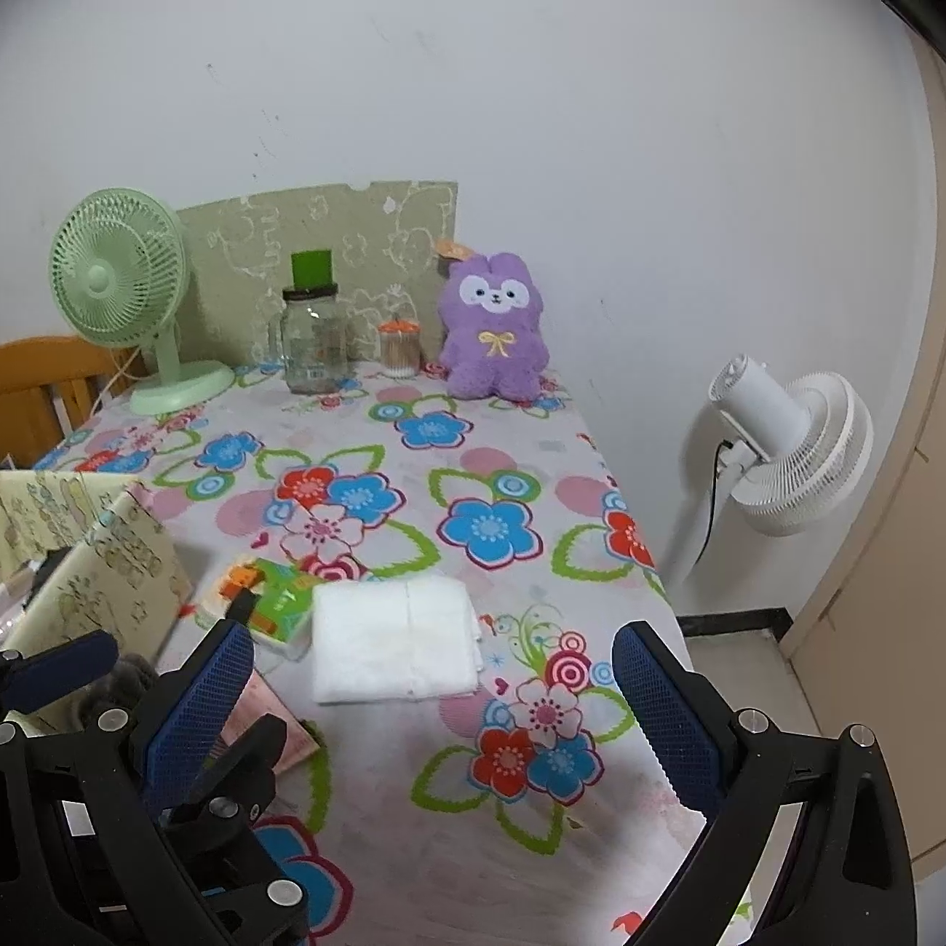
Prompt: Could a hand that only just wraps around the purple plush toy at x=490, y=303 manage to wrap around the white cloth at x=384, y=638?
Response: yes

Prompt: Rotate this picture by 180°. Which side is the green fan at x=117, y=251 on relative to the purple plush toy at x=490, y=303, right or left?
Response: right

